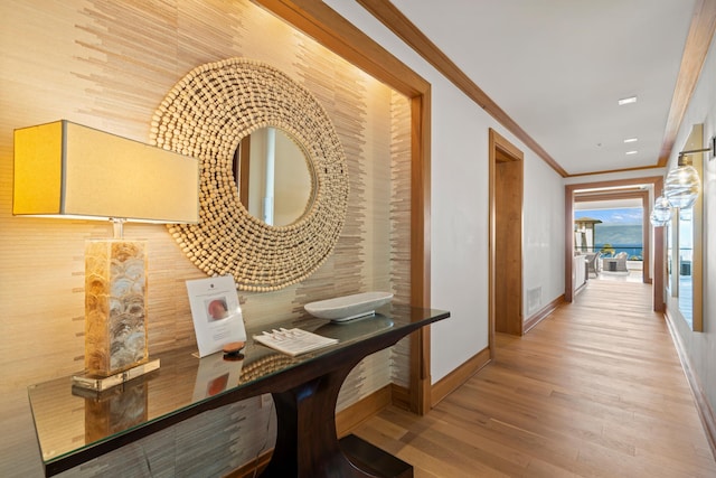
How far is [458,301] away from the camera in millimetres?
2852

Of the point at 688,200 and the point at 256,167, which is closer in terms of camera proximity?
the point at 256,167

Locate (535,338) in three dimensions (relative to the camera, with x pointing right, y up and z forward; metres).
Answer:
(2.17, -1.22, 4.13)

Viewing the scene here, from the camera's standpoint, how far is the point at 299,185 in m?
1.83

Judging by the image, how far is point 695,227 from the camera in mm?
2561

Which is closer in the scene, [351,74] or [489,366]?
[351,74]

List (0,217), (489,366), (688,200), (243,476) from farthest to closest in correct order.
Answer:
(489,366) > (688,200) > (243,476) > (0,217)

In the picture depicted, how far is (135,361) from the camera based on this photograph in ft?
3.35

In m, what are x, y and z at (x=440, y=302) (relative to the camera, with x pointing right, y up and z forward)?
(0.63, -0.49, 2.60)

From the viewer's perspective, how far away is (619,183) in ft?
20.1

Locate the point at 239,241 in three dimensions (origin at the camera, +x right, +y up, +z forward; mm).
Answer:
(-540, -10, 1541)

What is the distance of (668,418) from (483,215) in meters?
1.97

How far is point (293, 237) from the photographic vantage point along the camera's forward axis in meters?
1.79

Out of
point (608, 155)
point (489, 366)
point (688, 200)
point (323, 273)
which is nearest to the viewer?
point (323, 273)

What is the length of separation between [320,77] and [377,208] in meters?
0.92

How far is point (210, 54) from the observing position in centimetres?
146

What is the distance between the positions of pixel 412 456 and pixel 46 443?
1.76 meters

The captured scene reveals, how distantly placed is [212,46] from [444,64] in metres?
1.72

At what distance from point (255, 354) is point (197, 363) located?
0.19 meters

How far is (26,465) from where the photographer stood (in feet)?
3.37

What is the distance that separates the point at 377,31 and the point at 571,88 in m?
2.01

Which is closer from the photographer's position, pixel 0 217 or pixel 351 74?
pixel 0 217

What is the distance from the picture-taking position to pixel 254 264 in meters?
1.61
